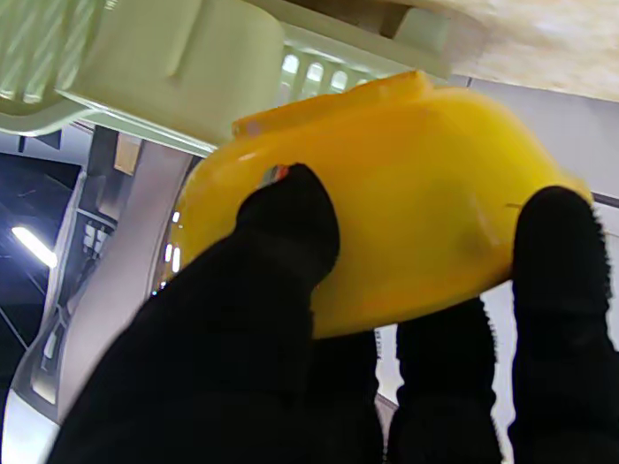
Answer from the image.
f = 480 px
### How far off is pixel [565, 45] from whoever took this picture? Reply in plain English.
Relative to the camera, pixel [565, 45] sits at a depth of 357 millimetres.

### Roughly how much farther back than pixel [403, 2] is pixel [146, 220]? Reply in plain English.
Taking pixel [403, 2] as the reference, pixel [146, 220] is farther away by 580 millimetres.

### From this vantage point, how far off is pixel [602, 433]? Reply in plain English.
The z-distance from the camera to pixel [602, 433] is 95 millimetres.

### Please report the distance between the lens and pixel [316, 79]. Reply in plain English.
The picture puts pixel [316, 79] at a depth of 389 millimetres.

### Check whether pixel [142, 71] lies at a greater depth than pixel [379, 92].
yep

### Could you tell me how far apart pixel [403, 2] and pixel [602, 433] really are? Reply in plain English.
Taking depth into account, pixel [403, 2] and pixel [602, 433] are 376 millimetres apart.

### For the log: distance between pixel [379, 92] and pixel [142, 71]? Reply in plain English.
Pixel [379, 92] and pixel [142, 71] are 234 millimetres apart.

